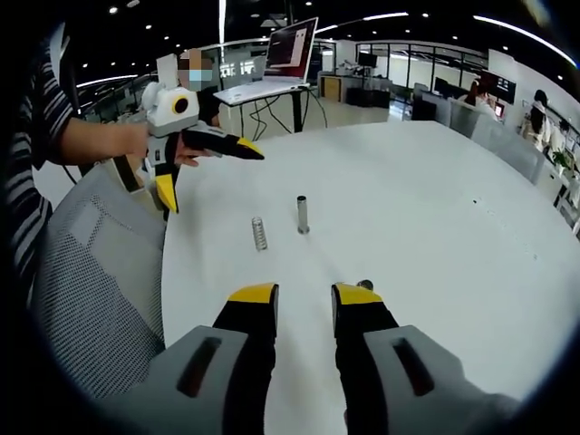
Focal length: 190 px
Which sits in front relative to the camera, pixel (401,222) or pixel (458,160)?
pixel (401,222)
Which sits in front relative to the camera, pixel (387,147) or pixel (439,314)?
pixel (439,314)
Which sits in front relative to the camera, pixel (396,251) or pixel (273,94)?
pixel (396,251)
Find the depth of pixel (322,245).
0.26 meters
